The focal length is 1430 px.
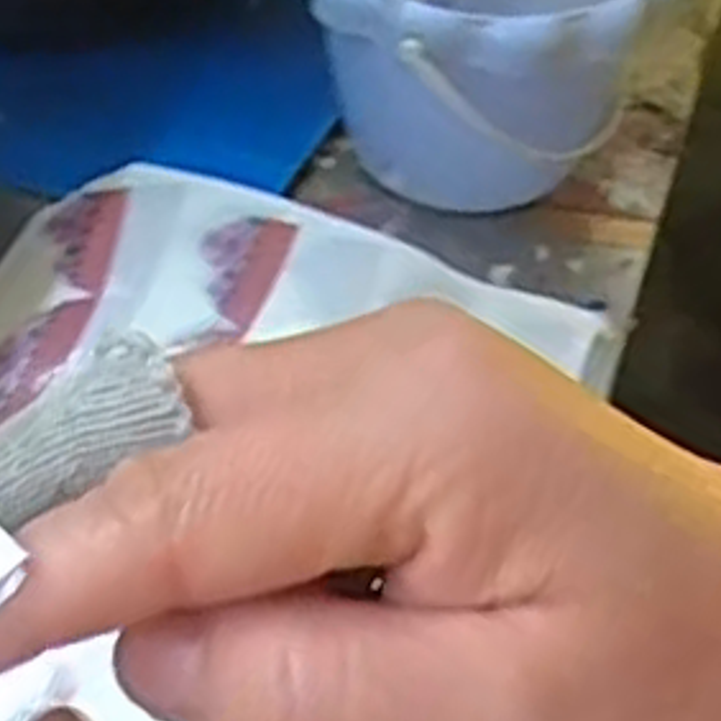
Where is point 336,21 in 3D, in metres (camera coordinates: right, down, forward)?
(-0.009, -0.132, 0.565)

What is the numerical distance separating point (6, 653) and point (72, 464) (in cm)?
2.9

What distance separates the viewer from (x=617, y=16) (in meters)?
0.551

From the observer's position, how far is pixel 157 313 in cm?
57.8

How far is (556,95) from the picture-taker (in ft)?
1.846

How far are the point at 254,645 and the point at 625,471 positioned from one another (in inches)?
2.19

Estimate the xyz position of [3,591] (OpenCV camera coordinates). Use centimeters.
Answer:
(-4.5, 2.9, 18.0)

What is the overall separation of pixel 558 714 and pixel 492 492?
0.031 m

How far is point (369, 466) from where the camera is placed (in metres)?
0.181

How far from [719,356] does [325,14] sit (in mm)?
747

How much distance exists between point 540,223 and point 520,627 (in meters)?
0.473

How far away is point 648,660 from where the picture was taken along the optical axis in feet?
0.612

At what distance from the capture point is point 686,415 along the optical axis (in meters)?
1.279

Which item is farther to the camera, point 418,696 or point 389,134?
point 389,134

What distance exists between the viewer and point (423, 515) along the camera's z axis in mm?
182

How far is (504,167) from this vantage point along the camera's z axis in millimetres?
589

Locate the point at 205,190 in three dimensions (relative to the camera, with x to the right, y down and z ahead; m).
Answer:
(-0.066, -0.072, 0.614)

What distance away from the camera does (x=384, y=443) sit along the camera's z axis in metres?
0.181

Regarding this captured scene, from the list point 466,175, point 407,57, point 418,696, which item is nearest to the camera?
point 418,696

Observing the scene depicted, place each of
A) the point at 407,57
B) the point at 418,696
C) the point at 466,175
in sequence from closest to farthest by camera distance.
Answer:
the point at 418,696 → the point at 407,57 → the point at 466,175

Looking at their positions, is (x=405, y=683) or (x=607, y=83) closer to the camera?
(x=405, y=683)

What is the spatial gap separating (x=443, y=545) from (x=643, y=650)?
1.19 inches
